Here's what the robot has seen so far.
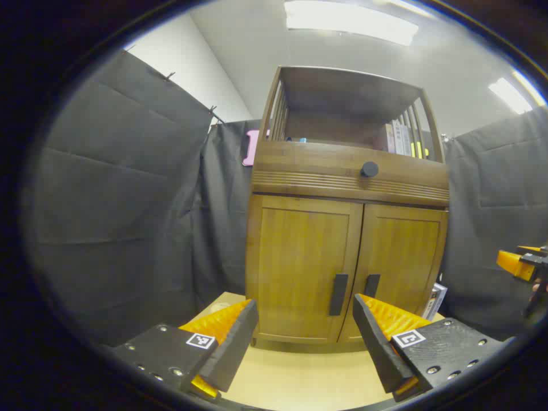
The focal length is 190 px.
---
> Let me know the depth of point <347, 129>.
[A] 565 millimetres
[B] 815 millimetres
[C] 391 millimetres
[B] 815 millimetres
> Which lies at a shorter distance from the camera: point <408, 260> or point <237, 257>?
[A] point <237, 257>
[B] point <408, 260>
[B] point <408, 260>
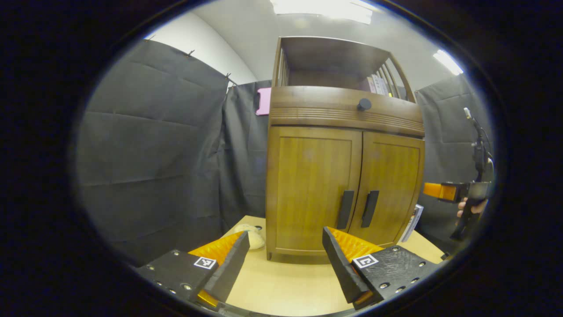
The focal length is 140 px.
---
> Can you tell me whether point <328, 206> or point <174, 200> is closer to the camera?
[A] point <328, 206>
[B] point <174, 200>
[A] point <328, 206>
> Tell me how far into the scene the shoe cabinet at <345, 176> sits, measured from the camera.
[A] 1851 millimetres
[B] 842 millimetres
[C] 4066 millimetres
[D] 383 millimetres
[D] 383 millimetres
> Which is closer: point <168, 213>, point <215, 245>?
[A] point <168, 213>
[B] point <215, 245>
[B] point <215, 245>
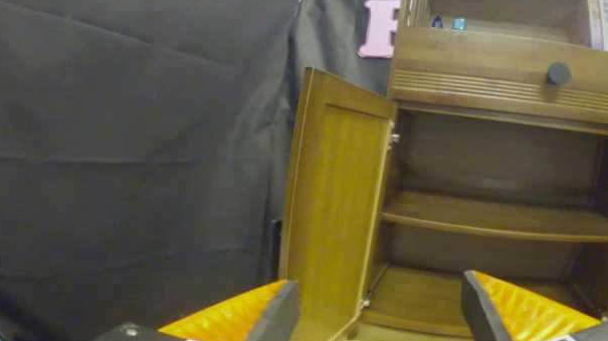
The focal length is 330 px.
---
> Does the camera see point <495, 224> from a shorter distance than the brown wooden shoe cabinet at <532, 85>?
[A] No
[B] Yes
[A] No
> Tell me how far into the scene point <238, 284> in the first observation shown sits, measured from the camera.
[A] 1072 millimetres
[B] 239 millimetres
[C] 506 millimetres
[A] 1072 millimetres
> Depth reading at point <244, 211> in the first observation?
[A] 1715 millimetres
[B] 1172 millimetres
[B] 1172 millimetres
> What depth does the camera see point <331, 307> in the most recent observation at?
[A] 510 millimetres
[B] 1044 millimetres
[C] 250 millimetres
[A] 510 millimetres
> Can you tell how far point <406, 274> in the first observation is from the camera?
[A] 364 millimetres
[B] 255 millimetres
[A] 364 millimetres
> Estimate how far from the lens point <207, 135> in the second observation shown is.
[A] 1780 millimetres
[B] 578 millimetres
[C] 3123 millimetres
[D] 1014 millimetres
[D] 1014 millimetres
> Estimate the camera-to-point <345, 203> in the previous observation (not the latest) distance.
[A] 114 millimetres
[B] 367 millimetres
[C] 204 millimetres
[B] 367 millimetres
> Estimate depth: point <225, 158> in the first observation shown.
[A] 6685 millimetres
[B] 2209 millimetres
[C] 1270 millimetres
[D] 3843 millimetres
[C] 1270 millimetres
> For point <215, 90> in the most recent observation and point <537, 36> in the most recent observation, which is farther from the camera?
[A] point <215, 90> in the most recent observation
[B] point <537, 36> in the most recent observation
[A] point <215, 90> in the most recent observation
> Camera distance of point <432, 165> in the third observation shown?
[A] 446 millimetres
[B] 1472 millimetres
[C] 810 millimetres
[C] 810 millimetres
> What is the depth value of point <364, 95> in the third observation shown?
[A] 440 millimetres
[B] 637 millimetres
[A] 440 millimetres
